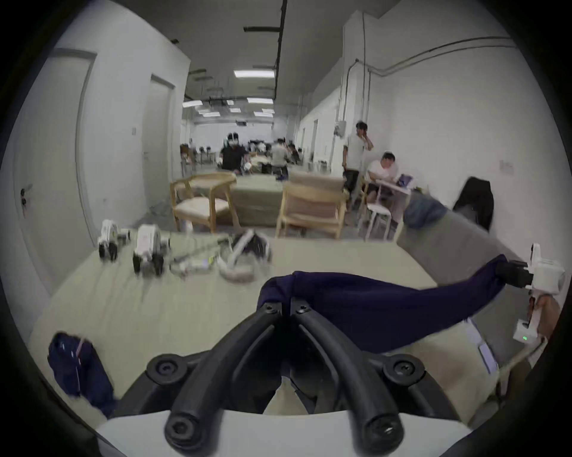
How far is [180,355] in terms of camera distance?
308 mm

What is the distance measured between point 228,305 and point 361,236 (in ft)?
6.680

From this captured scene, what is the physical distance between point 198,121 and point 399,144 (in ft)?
24.693

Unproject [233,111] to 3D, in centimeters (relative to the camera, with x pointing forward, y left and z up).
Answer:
(583.4, 222.9, 499.0)

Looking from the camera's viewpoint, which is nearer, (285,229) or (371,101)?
(285,229)

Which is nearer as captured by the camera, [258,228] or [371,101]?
[258,228]

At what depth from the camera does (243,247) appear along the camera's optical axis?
0.664 metres

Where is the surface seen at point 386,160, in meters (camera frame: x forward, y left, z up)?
(2.401, -1.709, 1.166)

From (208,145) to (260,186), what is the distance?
239.13 inches

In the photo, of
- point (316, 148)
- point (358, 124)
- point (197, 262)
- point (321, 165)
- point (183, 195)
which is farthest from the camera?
point (316, 148)

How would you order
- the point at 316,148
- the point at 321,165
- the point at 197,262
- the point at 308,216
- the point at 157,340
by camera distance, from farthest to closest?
1. the point at 316,148
2. the point at 321,165
3. the point at 308,216
4. the point at 197,262
5. the point at 157,340

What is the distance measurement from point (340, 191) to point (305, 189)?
0.260 metres

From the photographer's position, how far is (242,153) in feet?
9.643

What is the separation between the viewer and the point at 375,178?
251.5 centimetres

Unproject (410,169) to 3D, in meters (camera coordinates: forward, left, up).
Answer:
(2.187, -2.038, 0.976)

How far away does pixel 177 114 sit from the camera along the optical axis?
235.2 cm

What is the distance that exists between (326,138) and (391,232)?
340.8 cm

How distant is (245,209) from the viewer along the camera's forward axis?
1.932 m

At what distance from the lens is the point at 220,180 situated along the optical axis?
152.3 cm

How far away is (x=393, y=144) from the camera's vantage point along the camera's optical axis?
8.324 ft

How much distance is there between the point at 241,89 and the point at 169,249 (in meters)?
8.051

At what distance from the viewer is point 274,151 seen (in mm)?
4345

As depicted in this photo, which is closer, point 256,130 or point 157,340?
point 157,340
